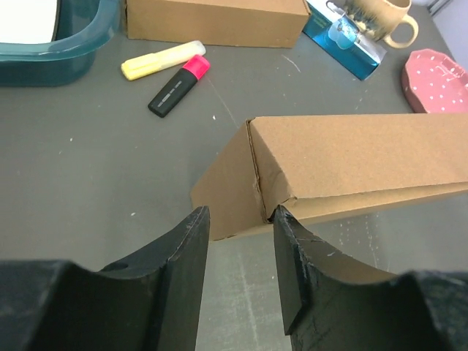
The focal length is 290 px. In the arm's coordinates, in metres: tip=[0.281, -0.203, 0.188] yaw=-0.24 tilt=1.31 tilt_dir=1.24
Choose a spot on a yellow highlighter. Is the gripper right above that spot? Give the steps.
Yellow highlighter: at (137, 67)
Going straight down, the gripper lands at: (186, 259)
Offset right in the image ~ -0.083 m
Offset up in the image ~ 0.221 m
Image right, in the arm's axes = (cos(yaw), sin(yaw)) = (cos(-0.24), sin(-0.24)) = (0.971, -0.238)
Image up, in the arm's axes = (-sin(yaw), cos(yaw)) = (0.238, 0.971)
Move = offset right * image right + offset up * image up = -0.083 * (0.971, -0.238) + 0.221 * (0.238, 0.971) = (-0.028, 0.234) m
New position = tip + move = (0.281, -0.203) + (-0.028, 0.234) = (0.253, 0.031) m
Distance to move = sqrt((-0.028)**2 + 0.234**2) = 0.236 m
Lined up (within 0.02 m)? 0.236 >= 0.02, so no
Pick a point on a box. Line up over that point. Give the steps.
Box: at (268, 23)
Going straight down, the gripper lands at: (186, 259)
Offset right in the image ~ 0.084 m
Offset up in the image ~ 0.329 m
Image right, in the arm's axes = (cos(yaw), sin(yaw)) = (cos(-0.24), sin(-0.24)) = (0.971, -0.238)
Image up, in the arm's axes = (-sin(yaw), cos(yaw)) = (0.238, 0.971)
Move = offset right * image right + offset up * image up = 0.084 * (0.971, -0.238) + 0.329 * (0.238, 0.971) = (0.160, 0.299) m
New position = tip + move = (0.281, -0.203) + (0.160, 0.299) = (0.441, 0.096) m
Distance to move = sqrt(0.160**2 + 0.299**2) = 0.339 m
Lined up before moving (within 0.02 m)? 0.339 >= 0.02, so no
